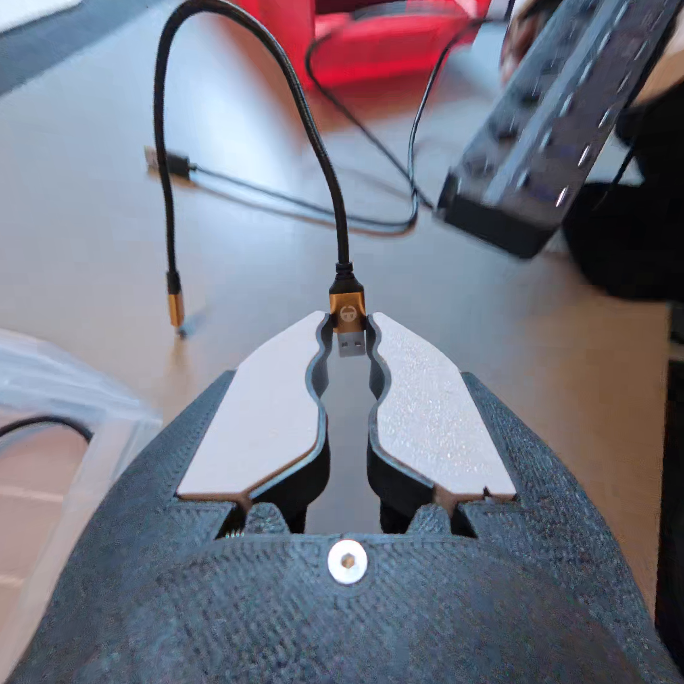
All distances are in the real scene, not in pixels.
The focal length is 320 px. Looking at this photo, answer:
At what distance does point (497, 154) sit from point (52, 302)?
9.81 inches

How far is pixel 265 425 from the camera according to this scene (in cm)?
7.8

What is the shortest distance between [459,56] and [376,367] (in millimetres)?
469

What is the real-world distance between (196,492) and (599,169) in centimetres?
48.7

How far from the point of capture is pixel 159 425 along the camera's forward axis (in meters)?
0.160

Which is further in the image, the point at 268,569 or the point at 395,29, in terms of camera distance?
the point at 395,29

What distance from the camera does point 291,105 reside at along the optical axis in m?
0.300

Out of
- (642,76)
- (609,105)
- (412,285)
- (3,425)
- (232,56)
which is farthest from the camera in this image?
(232,56)

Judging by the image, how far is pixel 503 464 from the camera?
6.8 centimetres

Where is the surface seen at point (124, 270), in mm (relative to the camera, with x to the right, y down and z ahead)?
(-140, -46, 214)

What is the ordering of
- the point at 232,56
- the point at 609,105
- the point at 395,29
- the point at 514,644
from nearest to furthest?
the point at 514,644 < the point at 609,105 < the point at 395,29 < the point at 232,56

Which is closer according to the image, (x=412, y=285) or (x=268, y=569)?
(x=268, y=569)

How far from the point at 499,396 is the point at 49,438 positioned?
274mm

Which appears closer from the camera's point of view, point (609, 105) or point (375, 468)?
point (375, 468)

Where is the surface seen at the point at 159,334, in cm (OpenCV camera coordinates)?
(-11.2, -0.4, 20.4)

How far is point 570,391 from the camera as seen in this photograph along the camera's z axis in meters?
0.247

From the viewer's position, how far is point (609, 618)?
0.047m

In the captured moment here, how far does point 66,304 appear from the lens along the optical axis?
0.200 metres

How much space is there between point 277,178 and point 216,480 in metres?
0.258

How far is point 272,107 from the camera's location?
29.3cm

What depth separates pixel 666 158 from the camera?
0.286 m

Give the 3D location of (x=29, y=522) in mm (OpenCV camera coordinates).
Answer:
(-149, 87, 160)

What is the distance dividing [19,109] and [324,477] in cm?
34.5
